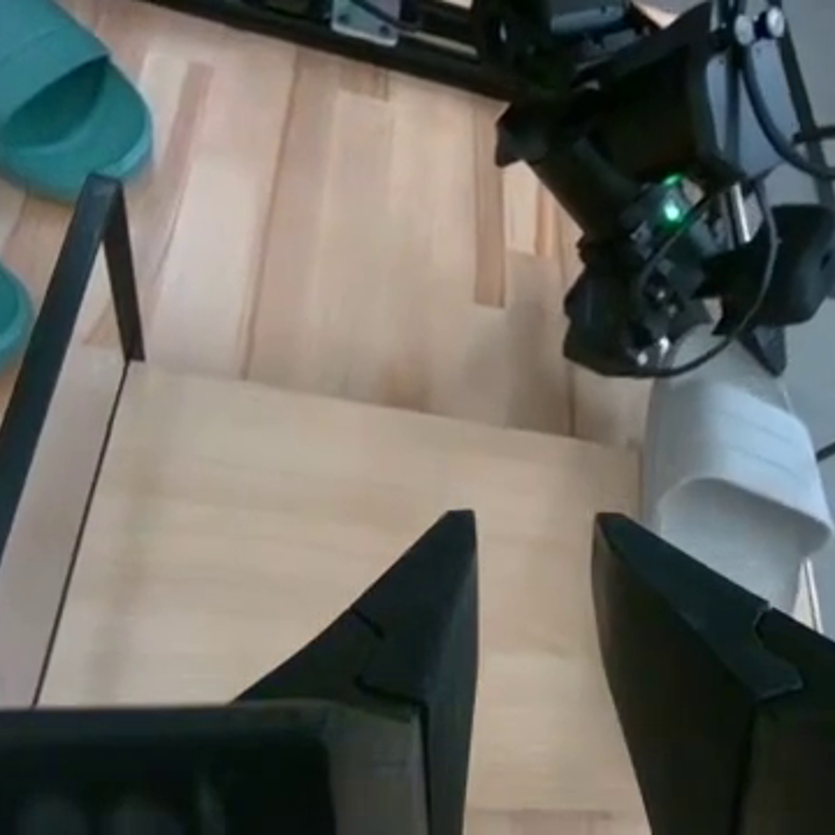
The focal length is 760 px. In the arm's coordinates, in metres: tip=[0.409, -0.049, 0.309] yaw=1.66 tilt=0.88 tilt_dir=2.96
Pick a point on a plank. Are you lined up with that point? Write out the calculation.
Plank: at (323, 534)
Going straight down, the gripper lands at: (302, 728)
Error right in the image: about -0.004 m
Error up in the image: about 0.087 m
Image right, in the arm's axes = (cos(yaw), sin(yaw)) = (cos(1.66), sin(1.66)) = (-0.089, 0.996)
Image up, in the arm's axes = (-sin(yaw), cos(yaw)) = (-0.996, -0.089)
Move = error right * image right + error up * image up = -0.004 * (-0.089, 0.996) + 0.087 * (-0.996, -0.089) = (-0.086, -0.012) m
New position = tip + move = (0.409, -0.049) + (-0.086, -0.012) = (0.323, -0.061) m
Length of the move = sqrt((-0.086)^2 + (-0.012)^2) = 0.087 m
Lined up (within 0.02 m)? 0.087 >= 0.02, so no
